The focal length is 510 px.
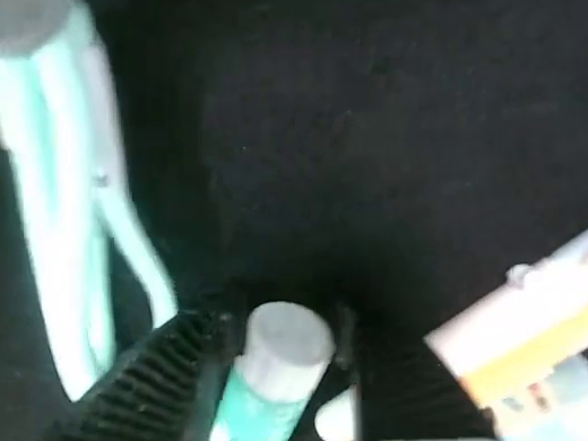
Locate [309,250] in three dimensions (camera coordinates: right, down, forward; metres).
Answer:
(0.004, 0.007, 0.123)

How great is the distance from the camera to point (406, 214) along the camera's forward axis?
0.379ft

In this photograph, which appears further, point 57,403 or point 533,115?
point 57,403

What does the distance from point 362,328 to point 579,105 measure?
65 mm

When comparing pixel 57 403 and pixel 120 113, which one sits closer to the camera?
pixel 120 113

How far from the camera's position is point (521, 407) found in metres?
0.13

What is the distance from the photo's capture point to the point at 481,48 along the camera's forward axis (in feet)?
0.32

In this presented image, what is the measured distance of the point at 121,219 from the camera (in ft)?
0.40

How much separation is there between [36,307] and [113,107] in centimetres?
6.2

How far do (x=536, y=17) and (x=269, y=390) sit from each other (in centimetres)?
9.8

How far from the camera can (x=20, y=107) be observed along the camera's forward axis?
105mm

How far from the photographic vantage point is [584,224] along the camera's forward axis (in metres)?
0.11

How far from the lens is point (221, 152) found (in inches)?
4.46

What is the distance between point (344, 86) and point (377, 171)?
0.02 meters

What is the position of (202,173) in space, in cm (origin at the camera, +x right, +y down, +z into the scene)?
(-2.1, -1.1, 11.7)

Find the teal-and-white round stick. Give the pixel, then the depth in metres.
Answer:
(256, 420), 0.132 metres

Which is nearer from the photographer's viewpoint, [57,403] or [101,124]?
[101,124]

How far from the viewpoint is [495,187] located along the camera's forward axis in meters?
0.11

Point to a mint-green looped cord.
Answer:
(59, 192)
